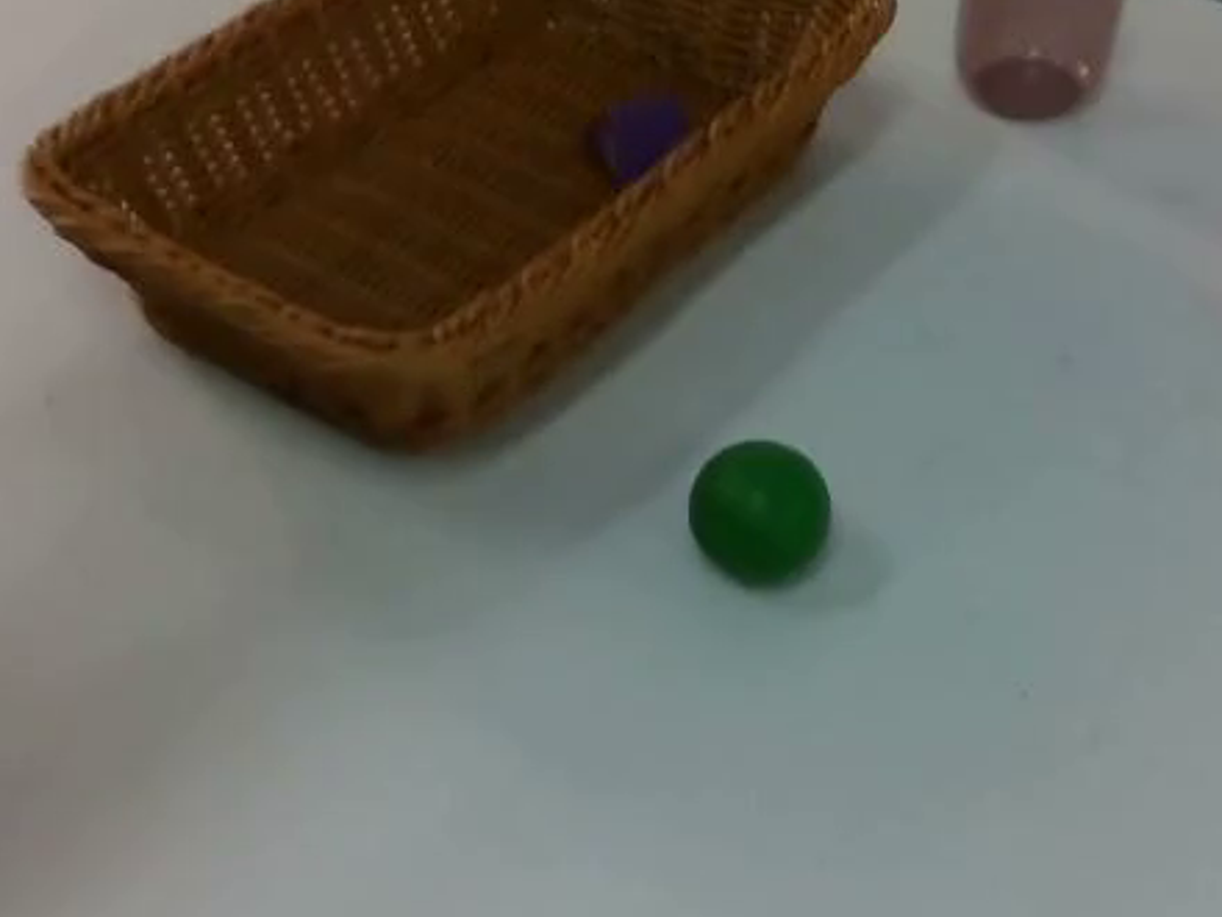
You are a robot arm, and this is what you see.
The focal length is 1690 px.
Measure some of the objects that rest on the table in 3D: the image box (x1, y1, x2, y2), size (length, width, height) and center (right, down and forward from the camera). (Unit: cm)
green ball: [689, 442, 830, 586]; [4.3, 3.2, 3.7]; [4.6, 2.2, 52.7] cm

